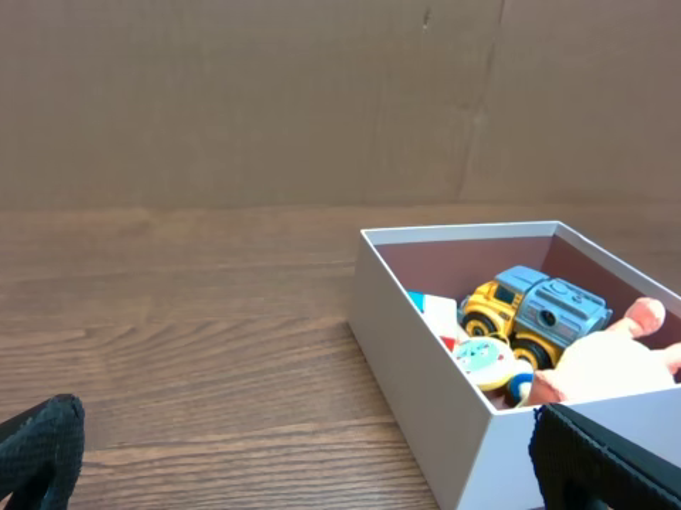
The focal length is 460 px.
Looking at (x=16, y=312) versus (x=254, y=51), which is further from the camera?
(x=254, y=51)

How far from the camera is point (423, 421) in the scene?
0.28 meters

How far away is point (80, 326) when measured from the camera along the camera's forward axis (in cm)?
36.3

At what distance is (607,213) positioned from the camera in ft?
2.33

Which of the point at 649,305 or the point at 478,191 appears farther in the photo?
the point at 478,191

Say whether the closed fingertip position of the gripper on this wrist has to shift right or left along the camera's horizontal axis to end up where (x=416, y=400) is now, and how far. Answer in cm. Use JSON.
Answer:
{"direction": "right", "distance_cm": 5.3}

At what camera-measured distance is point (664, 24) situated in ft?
2.09

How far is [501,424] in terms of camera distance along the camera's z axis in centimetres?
21.5

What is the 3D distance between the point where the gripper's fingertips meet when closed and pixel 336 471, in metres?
0.21

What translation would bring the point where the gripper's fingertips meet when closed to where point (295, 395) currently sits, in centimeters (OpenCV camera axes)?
(-2.5, 6.7, 23.2)

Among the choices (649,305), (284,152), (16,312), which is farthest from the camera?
(284,152)

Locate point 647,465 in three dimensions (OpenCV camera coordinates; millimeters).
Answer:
(45, 31, 70)

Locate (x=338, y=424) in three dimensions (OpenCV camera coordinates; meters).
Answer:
(-0.002, 0.114, 0.309)

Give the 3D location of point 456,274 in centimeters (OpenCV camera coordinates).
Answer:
(10.2, 1.7, 41.6)

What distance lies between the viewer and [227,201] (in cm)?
59.3

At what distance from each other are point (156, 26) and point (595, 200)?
2.237 feet

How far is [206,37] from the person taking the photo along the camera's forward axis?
493mm

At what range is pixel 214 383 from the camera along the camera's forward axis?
0.33 m

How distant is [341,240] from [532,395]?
0.30 m

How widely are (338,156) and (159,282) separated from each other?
11.33 inches

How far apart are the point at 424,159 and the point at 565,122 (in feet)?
0.70

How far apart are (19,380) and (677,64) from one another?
2.841 ft

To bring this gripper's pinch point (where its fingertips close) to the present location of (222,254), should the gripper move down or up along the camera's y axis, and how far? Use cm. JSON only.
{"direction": "up", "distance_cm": 3.5}

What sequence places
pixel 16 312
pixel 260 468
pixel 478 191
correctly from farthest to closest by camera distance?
pixel 478 191, pixel 16 312, pixel 260 468

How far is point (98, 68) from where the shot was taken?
478 mm

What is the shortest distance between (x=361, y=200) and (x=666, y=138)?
49.0 cm

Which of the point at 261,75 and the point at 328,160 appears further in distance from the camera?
the point at 328,160
